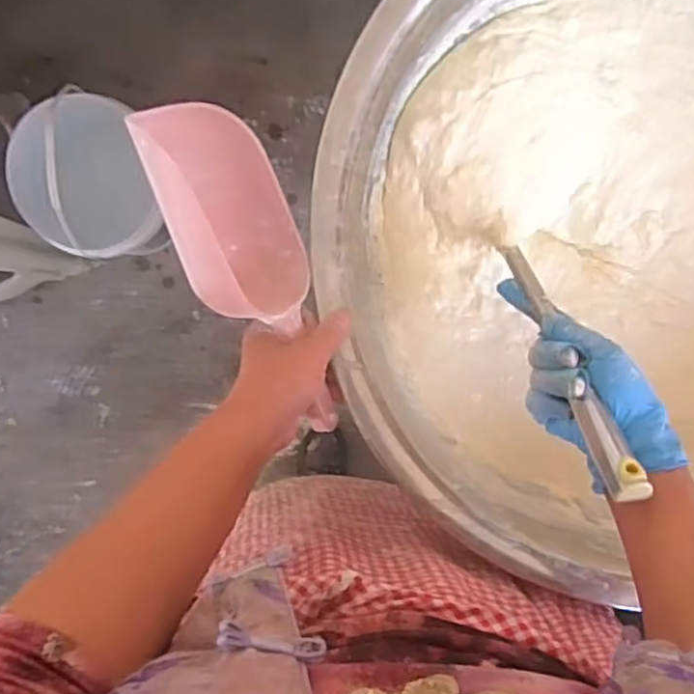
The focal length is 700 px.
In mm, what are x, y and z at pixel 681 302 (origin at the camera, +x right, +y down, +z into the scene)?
(324, -40, 635)

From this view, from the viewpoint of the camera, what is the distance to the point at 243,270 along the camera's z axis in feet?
1.768

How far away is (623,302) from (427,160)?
8.94 inches

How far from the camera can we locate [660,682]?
26.0cm

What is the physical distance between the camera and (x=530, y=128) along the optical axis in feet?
1.944

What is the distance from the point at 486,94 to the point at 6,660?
510 millimetres

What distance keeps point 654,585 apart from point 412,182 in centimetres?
37.4

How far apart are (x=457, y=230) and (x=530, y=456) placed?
8.93 inches

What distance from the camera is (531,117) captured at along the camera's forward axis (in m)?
0.591

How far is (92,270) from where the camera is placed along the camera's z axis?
1311 millimetres

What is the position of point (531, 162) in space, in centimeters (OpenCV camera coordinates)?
(16.4, -15.4, 60.0)

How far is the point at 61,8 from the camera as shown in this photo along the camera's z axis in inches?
50.68

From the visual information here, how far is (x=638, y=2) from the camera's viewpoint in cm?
60.8

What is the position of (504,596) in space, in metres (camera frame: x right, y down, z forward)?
(0.120, 0.187, 0.487)

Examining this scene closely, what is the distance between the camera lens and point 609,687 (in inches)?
9.68

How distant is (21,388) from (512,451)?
1.005m

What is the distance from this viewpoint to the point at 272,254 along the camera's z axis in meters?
0.535

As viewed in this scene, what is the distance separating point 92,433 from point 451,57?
99.8 cm
